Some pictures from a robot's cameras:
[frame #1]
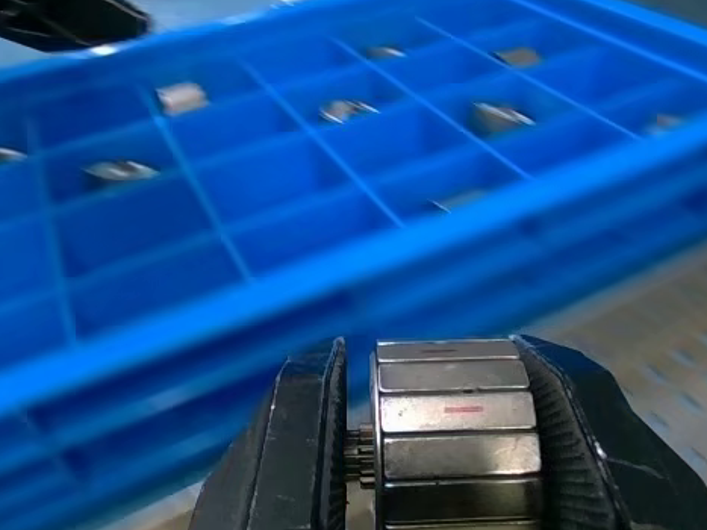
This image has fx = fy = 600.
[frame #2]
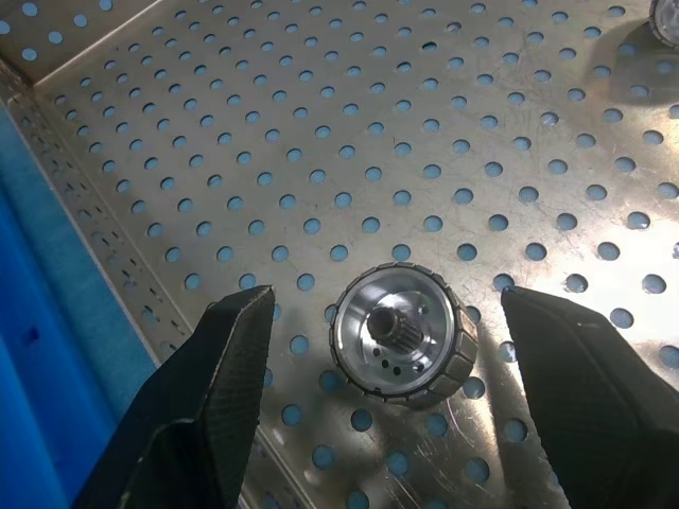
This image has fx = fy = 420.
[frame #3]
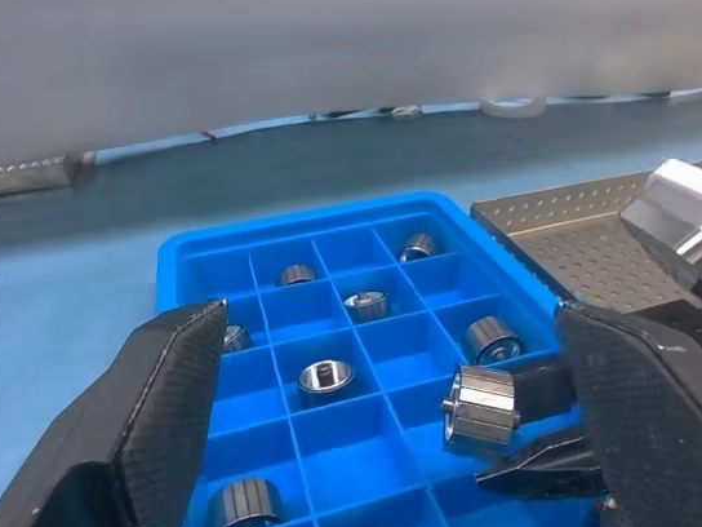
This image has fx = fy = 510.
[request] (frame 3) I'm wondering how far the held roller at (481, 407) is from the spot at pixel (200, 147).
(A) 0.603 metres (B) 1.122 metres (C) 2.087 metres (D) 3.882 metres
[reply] A
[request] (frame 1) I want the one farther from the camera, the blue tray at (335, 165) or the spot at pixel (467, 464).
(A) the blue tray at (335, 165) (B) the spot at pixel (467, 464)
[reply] A
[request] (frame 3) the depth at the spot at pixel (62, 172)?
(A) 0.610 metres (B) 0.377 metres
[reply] A
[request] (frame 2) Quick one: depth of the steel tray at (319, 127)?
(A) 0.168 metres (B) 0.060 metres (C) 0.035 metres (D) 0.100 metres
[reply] A
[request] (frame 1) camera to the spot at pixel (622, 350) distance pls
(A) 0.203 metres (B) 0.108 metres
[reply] A
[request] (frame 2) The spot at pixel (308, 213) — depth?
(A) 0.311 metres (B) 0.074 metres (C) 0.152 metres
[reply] C
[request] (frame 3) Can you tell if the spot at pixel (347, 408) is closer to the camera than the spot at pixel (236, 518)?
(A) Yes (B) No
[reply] B
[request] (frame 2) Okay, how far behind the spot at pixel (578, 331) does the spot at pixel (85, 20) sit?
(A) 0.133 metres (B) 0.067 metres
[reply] A
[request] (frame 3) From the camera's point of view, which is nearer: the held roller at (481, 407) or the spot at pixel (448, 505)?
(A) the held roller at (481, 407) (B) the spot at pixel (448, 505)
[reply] A
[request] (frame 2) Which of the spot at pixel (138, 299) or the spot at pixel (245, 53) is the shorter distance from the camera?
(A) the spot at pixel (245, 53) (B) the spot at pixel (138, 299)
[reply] B
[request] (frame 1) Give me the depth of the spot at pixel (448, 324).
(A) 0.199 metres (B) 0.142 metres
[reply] A
